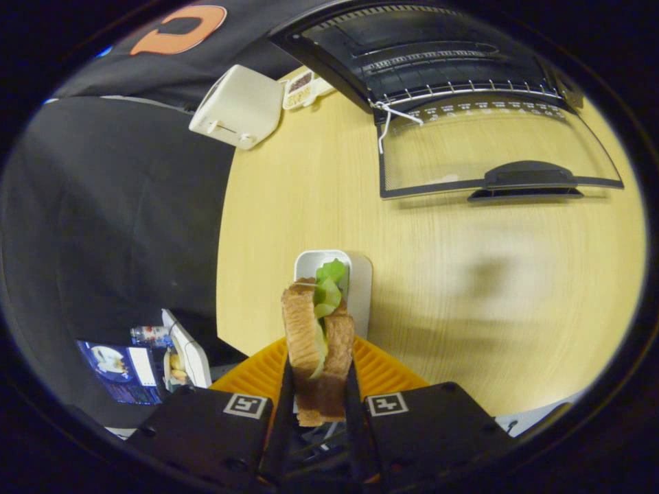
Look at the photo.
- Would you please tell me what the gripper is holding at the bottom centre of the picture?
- A sandwich with green leaves
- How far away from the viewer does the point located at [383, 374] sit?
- Around 3.4 inches.
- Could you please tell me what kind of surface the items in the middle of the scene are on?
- They are on a light, wood-grained tabletop.
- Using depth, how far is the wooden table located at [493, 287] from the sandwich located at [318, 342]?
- Around 6.2 inches.
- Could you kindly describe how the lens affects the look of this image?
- The wide-angle lens gives a curved, distorted view with dark, rounded edges.
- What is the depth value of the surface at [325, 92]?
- Around 11.9 inches.
